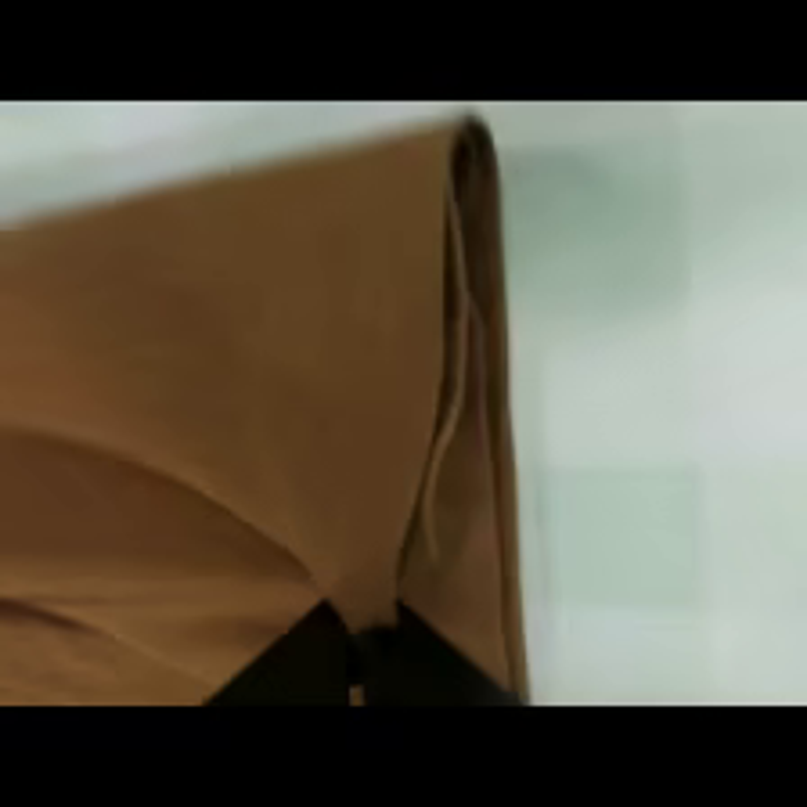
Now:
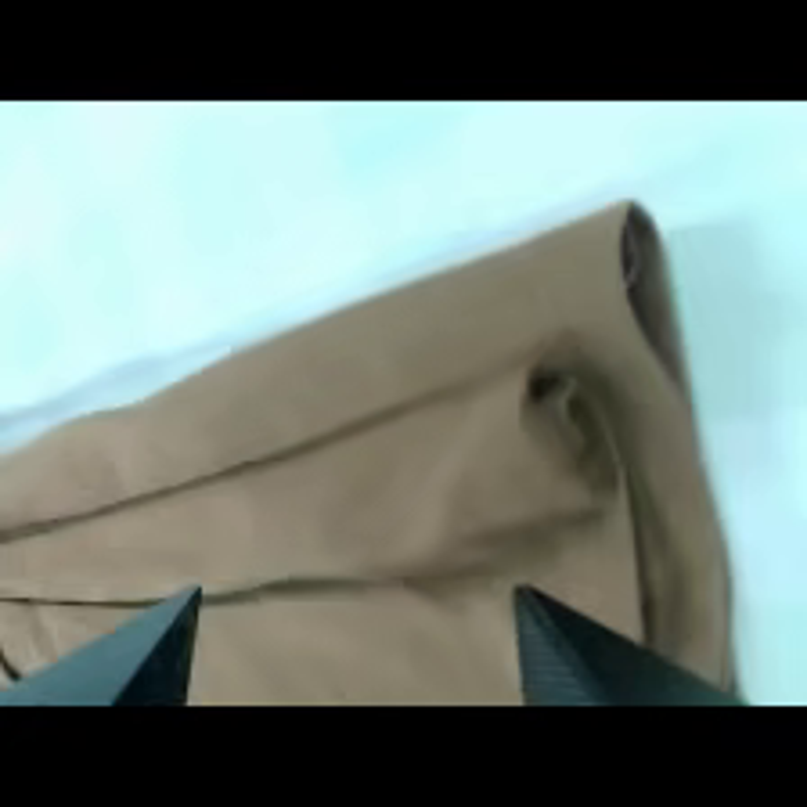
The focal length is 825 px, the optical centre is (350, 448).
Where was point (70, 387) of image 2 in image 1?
out of view
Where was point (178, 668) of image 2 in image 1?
on the gripper
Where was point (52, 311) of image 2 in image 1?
out of view
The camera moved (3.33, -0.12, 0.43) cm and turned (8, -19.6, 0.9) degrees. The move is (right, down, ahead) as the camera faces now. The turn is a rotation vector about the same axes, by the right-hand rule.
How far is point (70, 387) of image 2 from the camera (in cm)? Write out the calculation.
Match in image 1: out of view, so can't triangulate
Estimated depth ~ 38.0 cm
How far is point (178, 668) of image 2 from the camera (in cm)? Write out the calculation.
Match in image 1: it moves with the camera, so can't triangulate
Estimated depth ~ 17.7 cm
